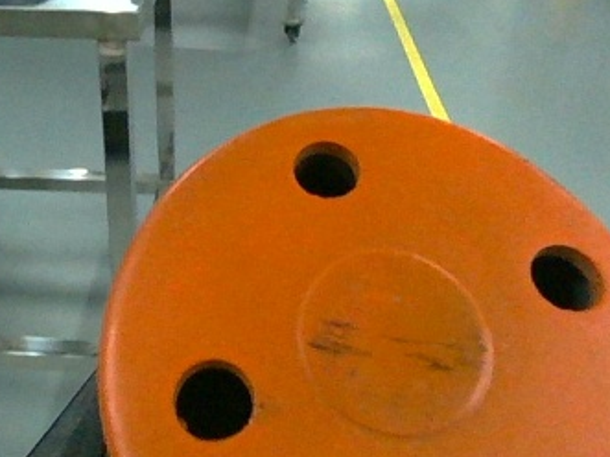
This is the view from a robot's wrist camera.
Give the 3D distance separating point (380, 374) and point (222, 157). Use inches. Format: JSON -> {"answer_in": 1.1}
How far is point (378, 404) from me, looking through this camera? Use inches. Format: JSON -> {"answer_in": 3.0}
Depth of point (369, 437) from the viewer? Use inches. Format: JSON -> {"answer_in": 3.0}
What depth does the camera see point (222, 157) at? Use inches. Format: JSON -> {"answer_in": 3.0}
Find the distance between point (522, 411) and point (312, 271). Use inches. Format: JSON -> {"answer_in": 1.0}
